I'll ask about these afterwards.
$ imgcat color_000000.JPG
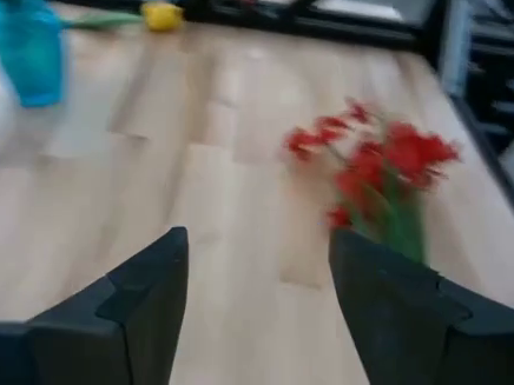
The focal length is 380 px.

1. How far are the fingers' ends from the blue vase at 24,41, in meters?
0.340 m
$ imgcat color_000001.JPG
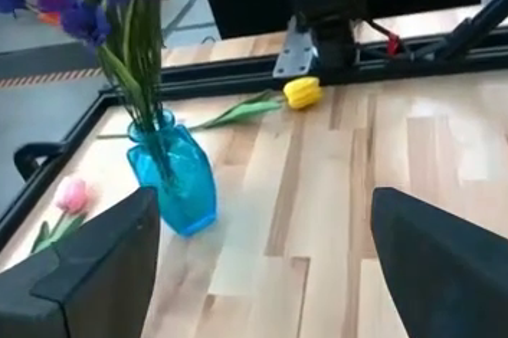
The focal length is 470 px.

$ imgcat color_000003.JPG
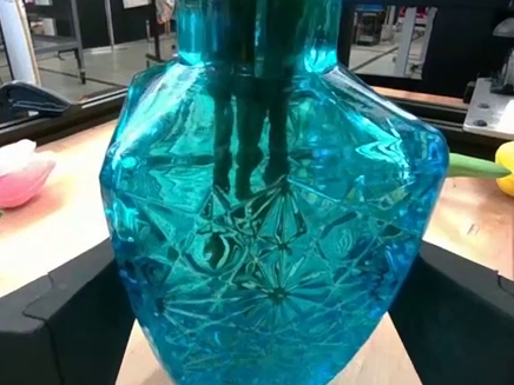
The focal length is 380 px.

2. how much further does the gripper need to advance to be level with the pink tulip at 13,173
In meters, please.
0.103 m
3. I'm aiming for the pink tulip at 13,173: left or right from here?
left
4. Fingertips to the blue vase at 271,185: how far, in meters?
0.042 m
